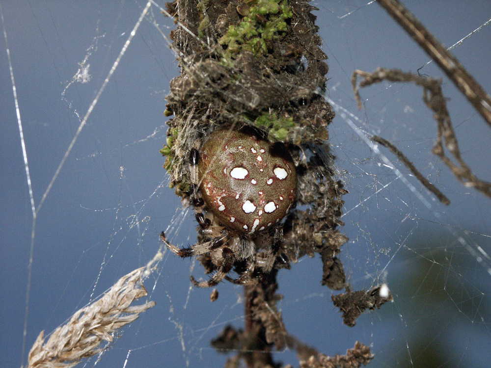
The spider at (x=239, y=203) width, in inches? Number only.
0.5
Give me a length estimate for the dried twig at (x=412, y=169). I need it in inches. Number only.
0.4
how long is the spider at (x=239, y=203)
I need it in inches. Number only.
0.8
